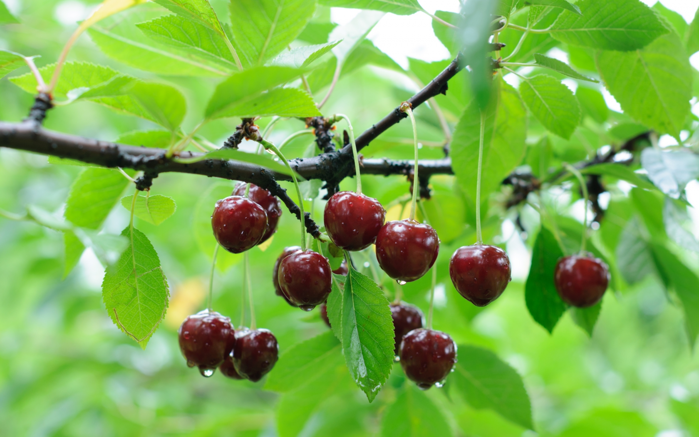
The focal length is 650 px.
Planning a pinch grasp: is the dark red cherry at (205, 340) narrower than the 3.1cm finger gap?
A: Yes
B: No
A
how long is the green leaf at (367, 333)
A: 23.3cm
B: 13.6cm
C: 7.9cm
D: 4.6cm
D
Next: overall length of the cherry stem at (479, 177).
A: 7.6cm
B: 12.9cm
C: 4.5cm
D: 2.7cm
C
